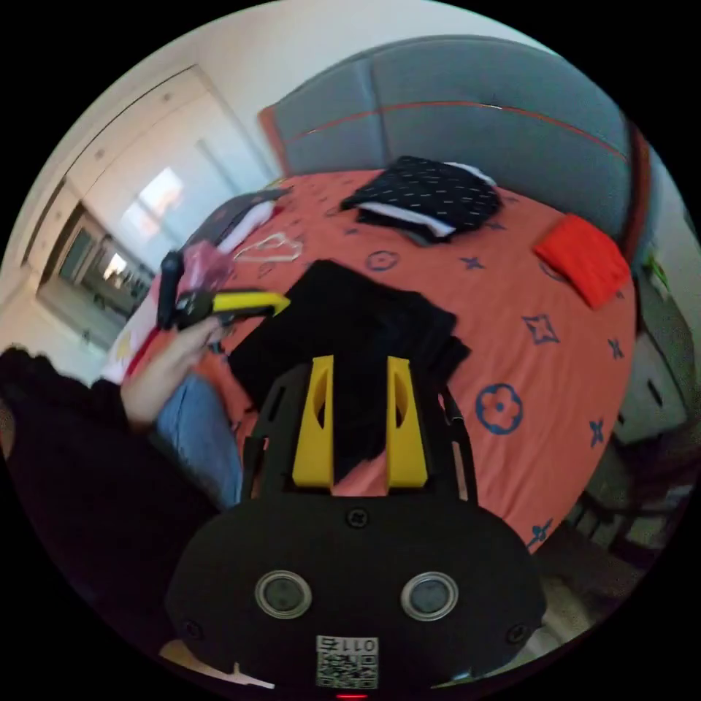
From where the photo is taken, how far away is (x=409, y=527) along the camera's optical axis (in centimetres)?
4.1

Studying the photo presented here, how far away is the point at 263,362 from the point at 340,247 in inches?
13.74

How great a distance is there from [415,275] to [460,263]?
3.86 inches

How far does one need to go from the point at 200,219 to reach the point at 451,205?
242.3 cm

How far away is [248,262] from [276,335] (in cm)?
44.7

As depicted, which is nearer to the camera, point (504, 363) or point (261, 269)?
point (504, 363)

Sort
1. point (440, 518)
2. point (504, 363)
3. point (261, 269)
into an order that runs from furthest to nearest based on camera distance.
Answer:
point (261, 269)
point (504, 363)
point (440, 518)

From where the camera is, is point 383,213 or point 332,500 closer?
point 332,500

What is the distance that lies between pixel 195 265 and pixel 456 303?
2.546ft

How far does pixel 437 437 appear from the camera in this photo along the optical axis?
72 mm

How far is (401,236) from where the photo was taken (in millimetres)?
447

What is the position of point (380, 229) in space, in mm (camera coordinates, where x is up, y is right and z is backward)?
(335, 76, -481)

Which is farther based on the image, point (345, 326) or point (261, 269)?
point (261, 269)

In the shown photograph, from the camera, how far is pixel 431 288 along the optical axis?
0.355 metres

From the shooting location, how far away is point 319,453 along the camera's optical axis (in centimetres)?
6.7

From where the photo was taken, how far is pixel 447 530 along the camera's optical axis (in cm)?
3.9

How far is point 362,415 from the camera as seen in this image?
0.274 metres

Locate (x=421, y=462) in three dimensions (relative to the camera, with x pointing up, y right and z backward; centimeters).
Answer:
(-3.7, 2.4, -6.4)

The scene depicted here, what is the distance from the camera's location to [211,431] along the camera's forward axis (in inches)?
12.76

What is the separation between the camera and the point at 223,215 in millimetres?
712

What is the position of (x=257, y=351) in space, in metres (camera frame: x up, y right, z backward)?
(0.010, -0.197, -0.402)

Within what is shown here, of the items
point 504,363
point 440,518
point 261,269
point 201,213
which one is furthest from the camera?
point 201,213

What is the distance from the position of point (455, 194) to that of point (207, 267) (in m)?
0.775
